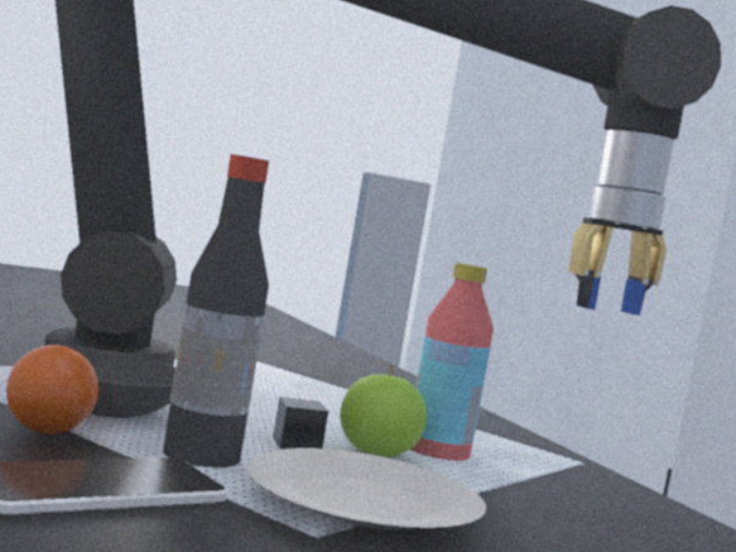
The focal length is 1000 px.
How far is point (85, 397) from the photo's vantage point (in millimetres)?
739

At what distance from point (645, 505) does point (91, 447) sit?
0.460 m

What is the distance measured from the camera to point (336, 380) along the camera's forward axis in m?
1.189

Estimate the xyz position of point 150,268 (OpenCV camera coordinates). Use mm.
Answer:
(-205, -7, 943)

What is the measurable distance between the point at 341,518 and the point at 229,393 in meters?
0.136

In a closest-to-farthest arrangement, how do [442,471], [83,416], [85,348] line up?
1. [83,416]
2. [442,471]
3. [85,348]

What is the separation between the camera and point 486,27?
0.972 metres

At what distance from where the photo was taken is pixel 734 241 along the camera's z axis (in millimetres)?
2433

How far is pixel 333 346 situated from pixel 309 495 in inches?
30.05

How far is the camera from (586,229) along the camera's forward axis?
39.70 inches

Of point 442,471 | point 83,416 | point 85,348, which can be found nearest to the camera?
point 83,416

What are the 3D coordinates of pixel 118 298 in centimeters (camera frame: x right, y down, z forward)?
(-23.6, 2.1, 94.3)

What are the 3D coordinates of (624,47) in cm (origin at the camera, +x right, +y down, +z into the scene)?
(24.4, -21.8, 95.9)

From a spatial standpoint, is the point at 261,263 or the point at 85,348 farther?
the point at 85,348

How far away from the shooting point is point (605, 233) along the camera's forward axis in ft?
3.303

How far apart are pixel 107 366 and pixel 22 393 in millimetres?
190

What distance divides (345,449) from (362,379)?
63 millimetres

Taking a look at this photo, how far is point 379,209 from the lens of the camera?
2.670 metres

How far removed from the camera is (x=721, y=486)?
2.373m

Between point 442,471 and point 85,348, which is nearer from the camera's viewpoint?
point 442,471

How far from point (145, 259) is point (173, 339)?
359mm

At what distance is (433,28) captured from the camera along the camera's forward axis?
0.990 meters
